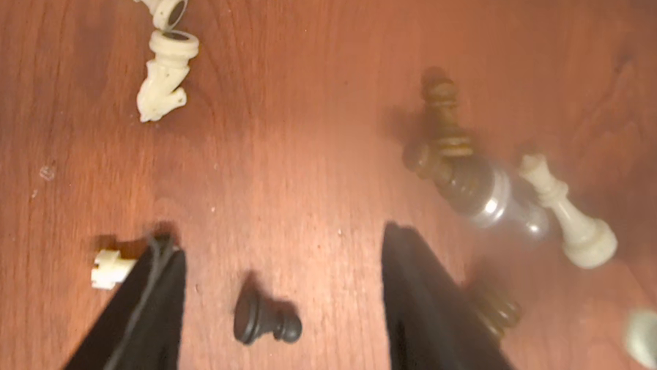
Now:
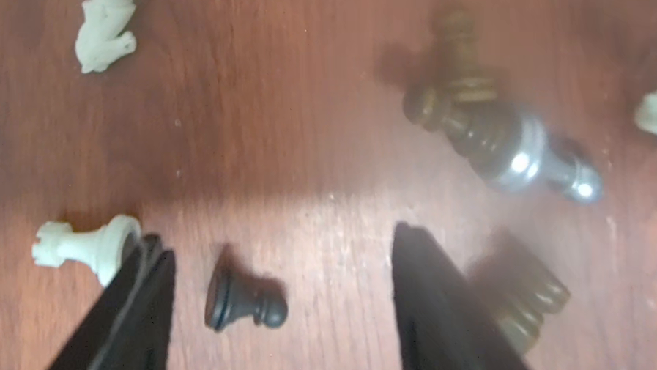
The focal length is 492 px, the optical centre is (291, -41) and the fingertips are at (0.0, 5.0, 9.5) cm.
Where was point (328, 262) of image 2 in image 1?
[334, 287]
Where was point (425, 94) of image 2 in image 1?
[420, 148]
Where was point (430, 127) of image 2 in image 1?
[422, 175]
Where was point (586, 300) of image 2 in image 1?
[535, 317]
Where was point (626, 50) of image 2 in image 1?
[566, 119]
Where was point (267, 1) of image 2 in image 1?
[294, 67]
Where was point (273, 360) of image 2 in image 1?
out of view
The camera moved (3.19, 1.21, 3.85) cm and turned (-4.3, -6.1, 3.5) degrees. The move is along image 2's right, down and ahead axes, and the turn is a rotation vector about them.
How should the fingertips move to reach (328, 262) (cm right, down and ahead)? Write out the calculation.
Match in image 1: (334, 287)
Lens distortion: small
Without the rotation = (334, 287) rotated by (4.3, 6.1, -3.5) degrees = (403, 236)
Shift in x = 403 - 328 = 75 px
Pixels from centre = 403 - 291 = 112 px
Depth = (focal length × move right - pixels from centre × move ahead) / shift = (492 × 3.19 - 112 × 3.85) / 75 = (1569.48 - 431.2) / 75 = 1138.28 / 75 = 15.2 cm
Right of the camera ≈ 1.1 cm
Down from the camera ≈ 8.8 cm
Offset = (right, down, depth) - fingertips = (1.1, 8.8, 15.2) - (0.0, 5.0, 9.5) = (1.1, 3.8, 5.7) cm
Would the fingertips close on that exact spot? no
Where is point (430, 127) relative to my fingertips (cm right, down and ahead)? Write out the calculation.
Match in image 1: (422, 175)
Lens distortion: small
Without the rotation = (422, 175) rotated by (4.3, 6.1, -3.5) degrees = (487, 129)
Shift in x = 487 - 430 = 57 px
Pixels from centre = 487 - 291 = 196 px
Depth = (focal length × move right - pixels from centre × move ahead) / shift = (492 × 3.19 - 196 × 3.85) / 57 = (1569.48 - 754.6) / 57 = 814.88 / 57 = 14.3 cm
Right of the camera ≈ 4.0 cm
Down from the camera ≈ 4.6 cm
Offset = (right, down, depth) - fingertips = (4.0, 4.6, 14.3) - (0.0, 5.0, 9.5) = (4.0, -0.4, 4.8) cm
Would the fingertips close on that exact spot? no
